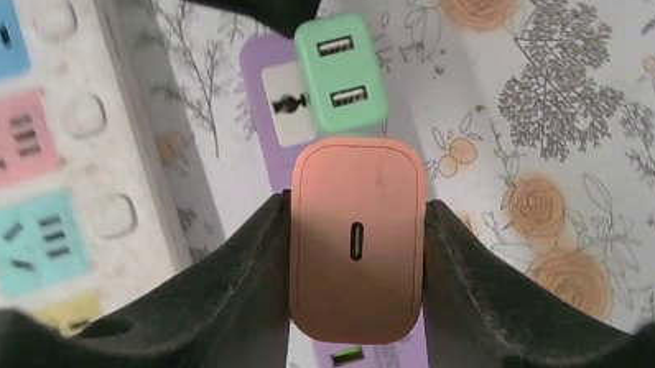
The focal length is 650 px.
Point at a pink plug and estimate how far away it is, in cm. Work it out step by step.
Pixel: (356, 271)
Opposite edges: (357, 138), (357, 344)
Apparent span = 344 - 138 = 206 px
Real span ≈ 4.3 cm
Distance from the camera = focal length * real span / apparent span = 650 * 4.3 / 206 = 13.6 cm
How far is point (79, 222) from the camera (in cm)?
25.2
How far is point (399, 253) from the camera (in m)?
0.13
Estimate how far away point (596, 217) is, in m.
0.30
